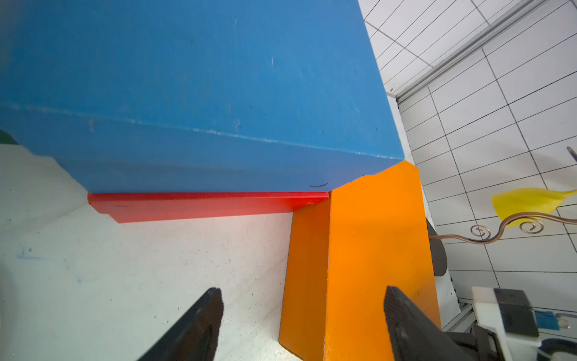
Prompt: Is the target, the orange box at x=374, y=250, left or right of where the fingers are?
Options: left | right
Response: right

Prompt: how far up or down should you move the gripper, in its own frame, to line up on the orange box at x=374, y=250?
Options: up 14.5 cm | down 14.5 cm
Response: down 14.5 cm

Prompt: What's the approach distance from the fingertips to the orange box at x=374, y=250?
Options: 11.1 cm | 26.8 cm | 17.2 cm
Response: 17.2 cm

